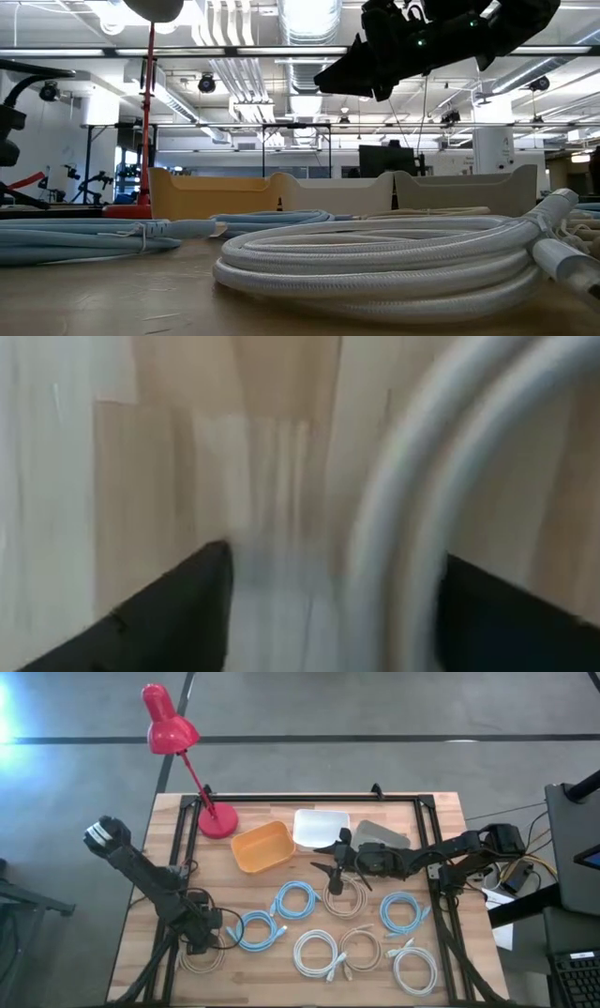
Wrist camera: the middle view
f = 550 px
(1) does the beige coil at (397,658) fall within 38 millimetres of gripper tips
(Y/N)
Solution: Y
